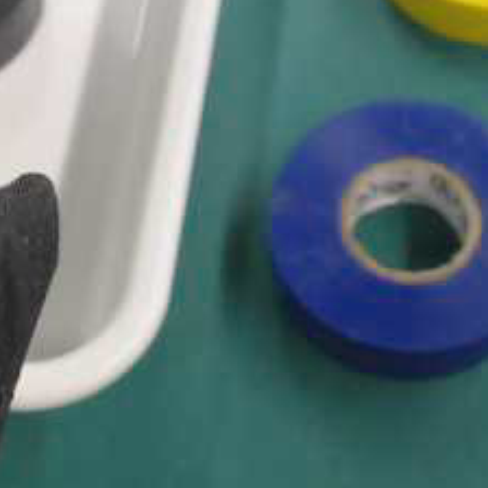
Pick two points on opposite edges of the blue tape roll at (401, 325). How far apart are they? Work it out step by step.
True size ≈ 7.5 cm
Edge pixels: (410, 103), (410, 375)
Size in the image = 375 - 103 = 272 px
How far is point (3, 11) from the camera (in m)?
0.39
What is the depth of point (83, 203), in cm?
38.1
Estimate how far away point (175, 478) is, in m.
0.34
